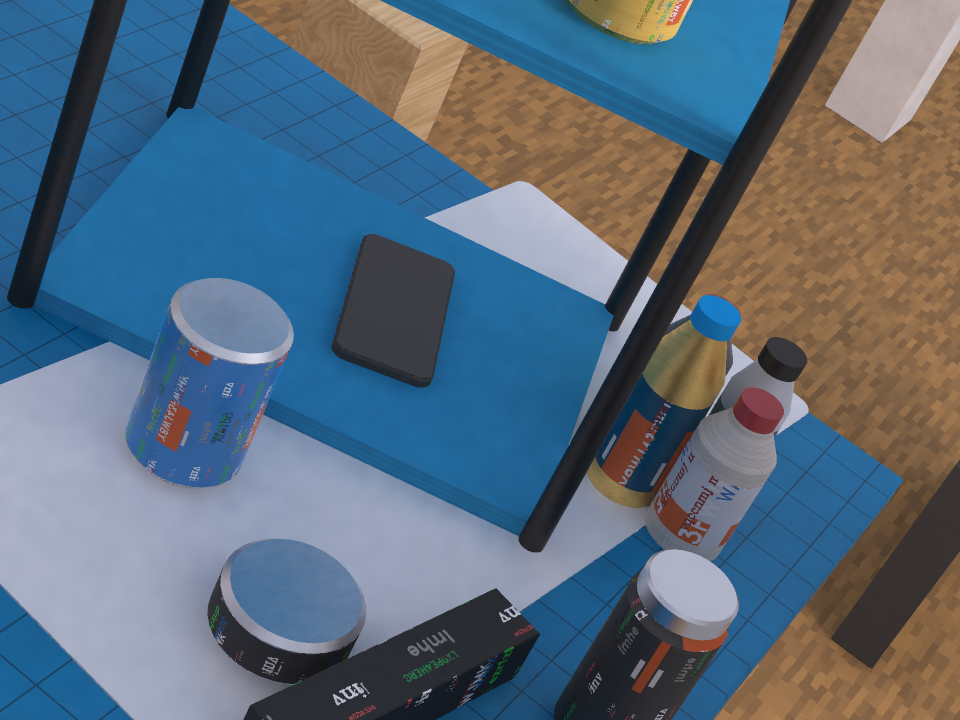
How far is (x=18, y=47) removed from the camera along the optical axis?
56.73 inches

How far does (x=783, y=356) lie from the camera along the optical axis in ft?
4.135

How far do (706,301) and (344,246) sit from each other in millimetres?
287

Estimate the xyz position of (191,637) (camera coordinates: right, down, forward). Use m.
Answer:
(-0.160, 0.154, 1.061)

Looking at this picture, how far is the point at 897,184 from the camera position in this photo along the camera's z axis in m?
3.523

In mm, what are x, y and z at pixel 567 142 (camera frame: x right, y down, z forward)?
(145, -361, 3179)

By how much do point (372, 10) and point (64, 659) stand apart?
5.255ft

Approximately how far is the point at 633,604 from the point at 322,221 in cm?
46.0

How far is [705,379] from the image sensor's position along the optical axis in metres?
1.231

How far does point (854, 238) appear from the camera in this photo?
3.301 m

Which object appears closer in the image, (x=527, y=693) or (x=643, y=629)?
(x=643, y=629)

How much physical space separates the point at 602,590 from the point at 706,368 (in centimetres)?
15.7

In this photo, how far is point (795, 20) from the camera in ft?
12.863

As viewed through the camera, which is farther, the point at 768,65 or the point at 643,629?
the point at 768,65

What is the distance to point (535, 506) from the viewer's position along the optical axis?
3.974 ft

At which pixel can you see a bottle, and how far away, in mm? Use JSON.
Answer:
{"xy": [666, 406], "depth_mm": 1242}

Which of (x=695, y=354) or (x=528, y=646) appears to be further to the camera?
(x=695, y=354)

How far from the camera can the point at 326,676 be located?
3.347ft
